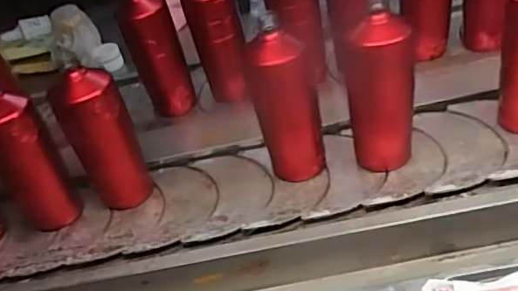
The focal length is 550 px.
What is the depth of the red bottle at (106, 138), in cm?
73.6
